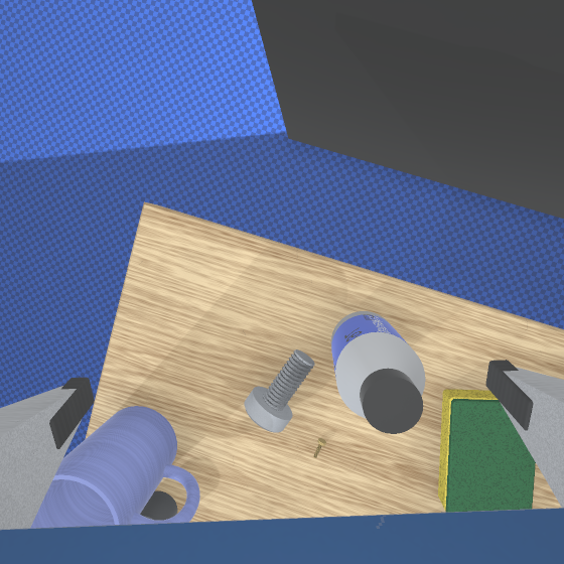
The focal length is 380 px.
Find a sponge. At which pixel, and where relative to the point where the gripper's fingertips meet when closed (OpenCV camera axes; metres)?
(481, 455), offset (0.148, 0.104, 0.183)

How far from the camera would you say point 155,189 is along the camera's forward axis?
1098 mm

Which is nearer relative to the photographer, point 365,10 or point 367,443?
point 367,443

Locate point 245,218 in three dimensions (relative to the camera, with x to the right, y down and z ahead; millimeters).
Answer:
(-105, -182, 1084)

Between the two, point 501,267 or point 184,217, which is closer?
point 184,217

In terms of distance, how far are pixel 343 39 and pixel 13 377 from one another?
1.324 metres

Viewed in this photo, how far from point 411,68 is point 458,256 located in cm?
67.2

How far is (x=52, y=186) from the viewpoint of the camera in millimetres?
1124

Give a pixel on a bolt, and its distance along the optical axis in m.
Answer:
[278,394], 0.293 m

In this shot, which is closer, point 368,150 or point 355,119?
point 355,119

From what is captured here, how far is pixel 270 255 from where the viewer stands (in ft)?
1.014

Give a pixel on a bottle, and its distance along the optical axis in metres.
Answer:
(378, 373), 0.200 metres

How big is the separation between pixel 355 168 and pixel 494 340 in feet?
2.706

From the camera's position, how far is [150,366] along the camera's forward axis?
0.328 meters

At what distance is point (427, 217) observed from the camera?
1.040m

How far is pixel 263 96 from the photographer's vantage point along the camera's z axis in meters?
1.044

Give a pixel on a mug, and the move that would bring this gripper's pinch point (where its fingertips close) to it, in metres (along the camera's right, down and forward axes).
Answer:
(117, 474), offset (-0.111, 0.101, 0.150)

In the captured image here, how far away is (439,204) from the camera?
1.034m

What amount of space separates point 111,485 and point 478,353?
0.282 m

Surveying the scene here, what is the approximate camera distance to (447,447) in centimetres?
29.5

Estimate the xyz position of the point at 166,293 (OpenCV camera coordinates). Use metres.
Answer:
(-0.097, 0.010, 0.320)
